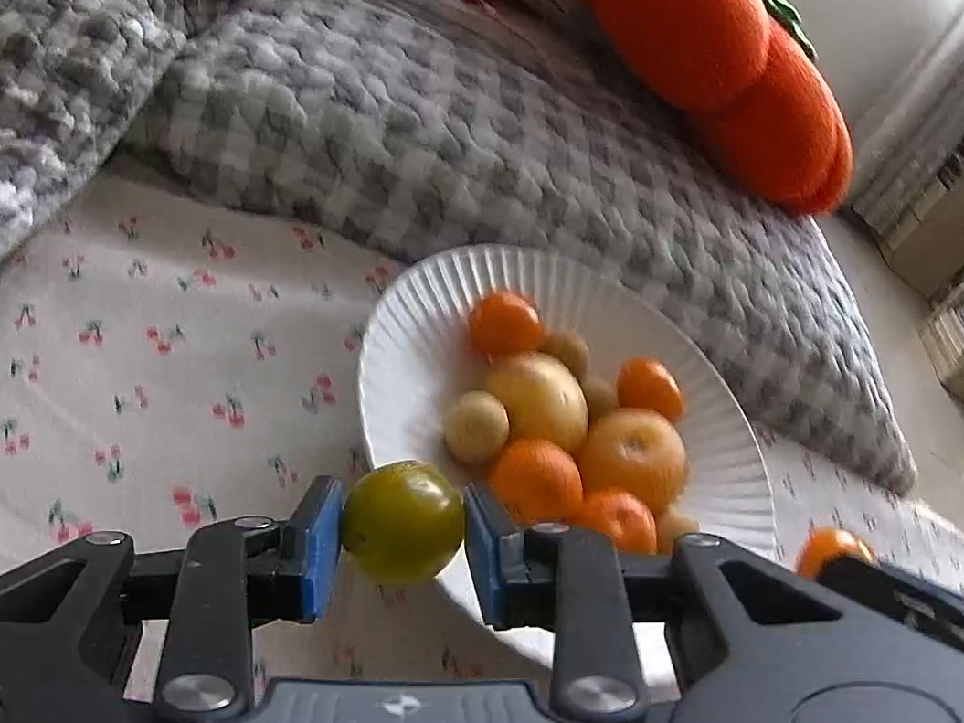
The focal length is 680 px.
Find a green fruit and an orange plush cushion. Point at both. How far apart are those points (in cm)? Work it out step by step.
Green fruit: at (403, 523), depth ≈ 13.8 cm
Orange plush cushion: at (683, 15), depth ≈ 36.7 cm
Gap in the image plane ≈ 29.8 cm
Depth gap = 36.7 - 13.8 = 22.9 cm
Straight-line distance = √(gap in the image plane² + depth gap²) = √(29.8² + 22.9²) = 37.6 cm
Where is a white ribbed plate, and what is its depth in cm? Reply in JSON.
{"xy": [418, 362], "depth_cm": 28.2}
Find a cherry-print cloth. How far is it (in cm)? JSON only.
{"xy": [154, 370], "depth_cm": 26.6}
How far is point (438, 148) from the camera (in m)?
0.340
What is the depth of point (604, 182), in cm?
37.3
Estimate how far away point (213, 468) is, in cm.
24.9
